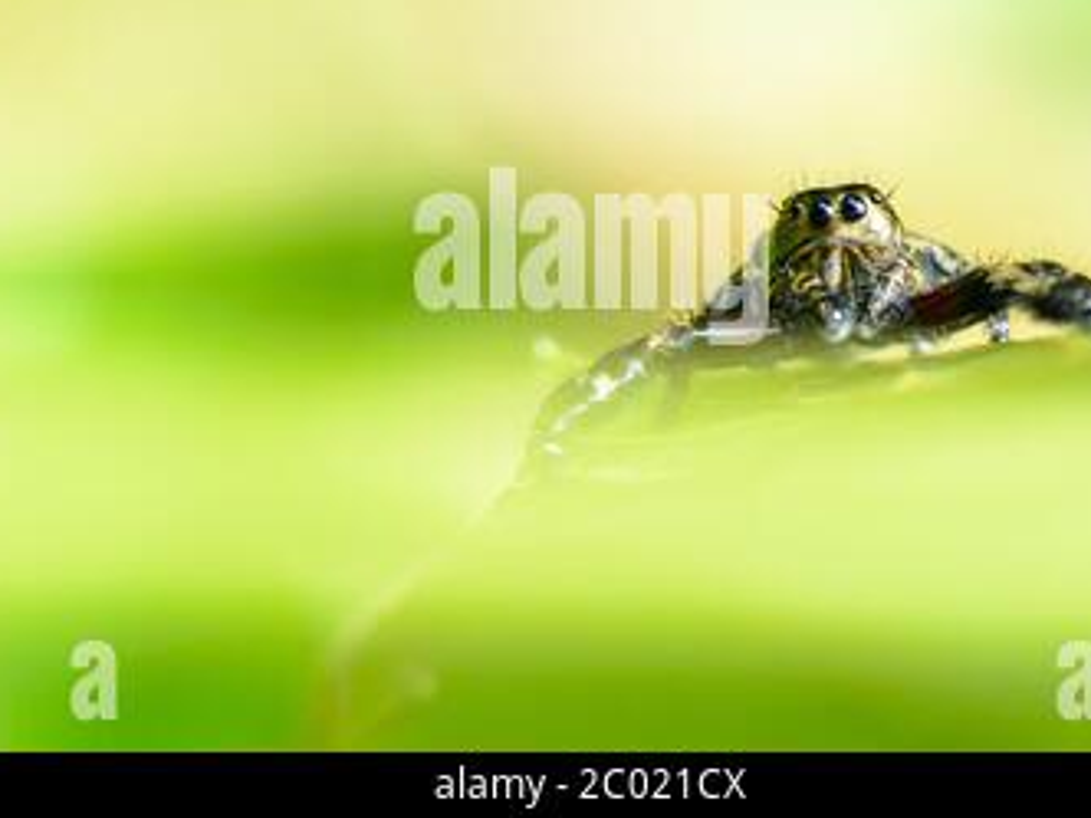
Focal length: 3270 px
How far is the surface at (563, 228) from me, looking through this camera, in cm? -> roughly 10.4 cm
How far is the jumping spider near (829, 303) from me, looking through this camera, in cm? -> roughly 10.0 cm
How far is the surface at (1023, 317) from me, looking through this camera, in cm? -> roughly 9.4 cm
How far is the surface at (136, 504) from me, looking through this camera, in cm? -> roughly 9.8 cm
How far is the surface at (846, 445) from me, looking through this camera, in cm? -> roughly 8.9 cm
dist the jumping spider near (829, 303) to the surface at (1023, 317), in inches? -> roughly 0.3 in
